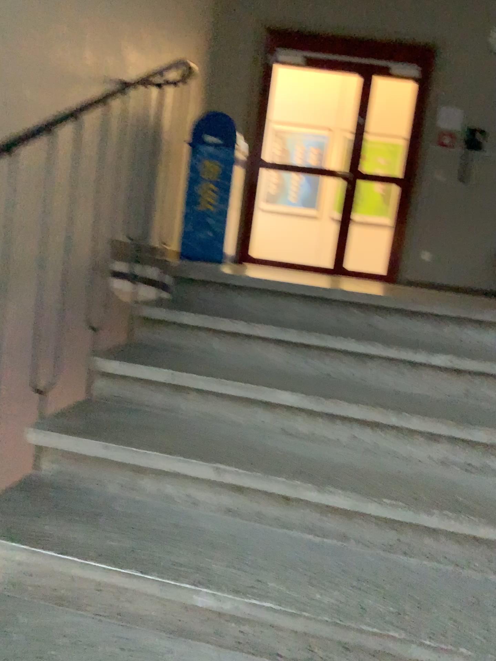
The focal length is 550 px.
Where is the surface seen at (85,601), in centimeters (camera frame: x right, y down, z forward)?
(-39, 67, 132)

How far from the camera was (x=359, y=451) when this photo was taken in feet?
5.63

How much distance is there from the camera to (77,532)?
1.38 metres

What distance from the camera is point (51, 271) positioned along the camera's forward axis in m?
2.44

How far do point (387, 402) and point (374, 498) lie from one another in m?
0.44

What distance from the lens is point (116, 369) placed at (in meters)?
1.93

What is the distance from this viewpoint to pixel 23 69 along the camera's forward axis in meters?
2.05

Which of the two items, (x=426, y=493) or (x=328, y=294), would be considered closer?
(x=426, y=493)

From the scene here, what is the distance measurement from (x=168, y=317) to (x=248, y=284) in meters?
0.47

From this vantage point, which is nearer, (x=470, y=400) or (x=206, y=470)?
(x=206, y=470)

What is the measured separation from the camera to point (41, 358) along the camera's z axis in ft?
7.60

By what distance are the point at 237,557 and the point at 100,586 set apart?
1.08 ft

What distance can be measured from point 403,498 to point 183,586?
0.62m

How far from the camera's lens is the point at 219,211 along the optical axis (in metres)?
4.18

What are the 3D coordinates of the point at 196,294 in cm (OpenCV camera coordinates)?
(-22, -13, 241)

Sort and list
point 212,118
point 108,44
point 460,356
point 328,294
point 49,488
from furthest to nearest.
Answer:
point 212,118 → point 108,44 → point 328,294 → point 460,356 → point 49,488

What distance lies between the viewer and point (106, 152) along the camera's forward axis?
2908 mm

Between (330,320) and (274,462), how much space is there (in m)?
0.81

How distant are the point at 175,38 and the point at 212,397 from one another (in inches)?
106

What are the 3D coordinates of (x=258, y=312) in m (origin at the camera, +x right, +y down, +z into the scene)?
(0.05, -0.05, 2.31)

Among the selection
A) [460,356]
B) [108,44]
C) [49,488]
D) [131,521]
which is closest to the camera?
[131,521]

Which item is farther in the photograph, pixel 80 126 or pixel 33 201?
pixel 80 126

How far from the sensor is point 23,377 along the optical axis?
7.25 ft
